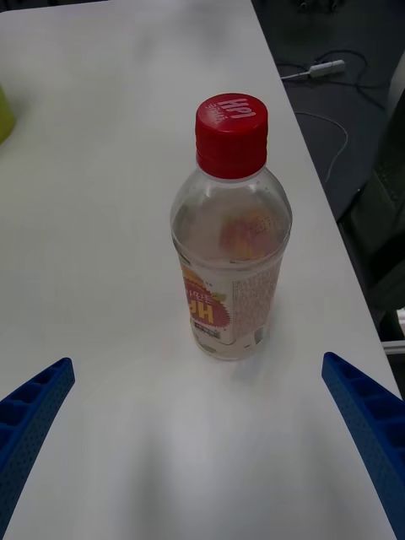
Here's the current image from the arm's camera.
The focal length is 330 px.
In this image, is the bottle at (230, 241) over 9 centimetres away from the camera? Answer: Yes
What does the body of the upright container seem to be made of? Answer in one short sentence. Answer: It seems to be made of clear plastic.
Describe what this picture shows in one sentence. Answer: A clear bottle with a red cap and a printed label stands on a white table, with two blue gripper fingers at the lower edges of the view.
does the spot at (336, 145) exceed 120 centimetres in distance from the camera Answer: Yes
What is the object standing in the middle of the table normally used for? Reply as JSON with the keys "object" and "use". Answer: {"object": "bottle", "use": "holding a drink"}
